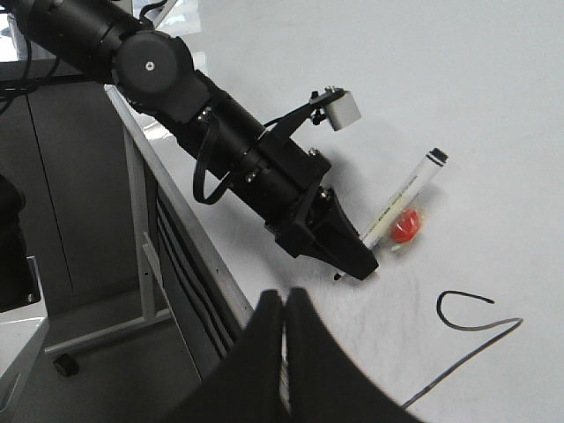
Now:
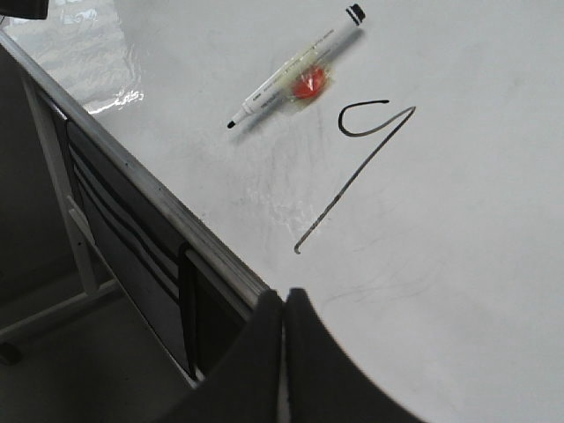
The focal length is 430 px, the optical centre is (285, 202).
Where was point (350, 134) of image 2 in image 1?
[448, 323]
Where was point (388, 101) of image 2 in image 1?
[493, 302]
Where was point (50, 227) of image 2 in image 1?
[122, 251]
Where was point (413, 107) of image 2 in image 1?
[520, 320]
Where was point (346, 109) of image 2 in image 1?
[446, 294]
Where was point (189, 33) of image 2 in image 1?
hidden
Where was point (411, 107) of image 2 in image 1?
[517, 317]
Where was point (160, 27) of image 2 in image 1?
hidden
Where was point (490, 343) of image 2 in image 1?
out of view
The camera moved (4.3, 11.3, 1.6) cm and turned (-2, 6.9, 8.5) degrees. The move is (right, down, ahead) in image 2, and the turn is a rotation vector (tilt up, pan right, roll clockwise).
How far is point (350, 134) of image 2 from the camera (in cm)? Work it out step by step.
Match in image 1: (448, 323)
Lens distortion: small
Without the rotation = (448, 323) rotated by (2, -6.9, -8.5) degrees = (404, 282)
Parallax in y = 282 - 134 = 148 px
Pixels from centre = 282 - 202 = 80 px
Depth = (focal length * move down - pixels from centre * move ahead) / parallax = (430 * 11.3 - 80 * 1.6) / 148 = (4859 - 128) / 148 = 4731 / 148 = 32.0 cm
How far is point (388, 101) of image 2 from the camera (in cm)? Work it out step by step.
Match in image 1: (493, 302)
Lens distortion: small
Without the rotation = (493, 302) rotated by (2, -6.9, -8.5) degrees = (442, 256)
Parallax in y = 256 - 101 = 155 px
Pixels from centre = 256 - 202 = 54 px
Depth = (focal length * move down - pixels from centre * move ahead) / parallax = (430 * 11.3 - 54 * 1.6) / 155 = (4859 - 86.4) / 155 = 4772.6 / 155 = 30.8 cm
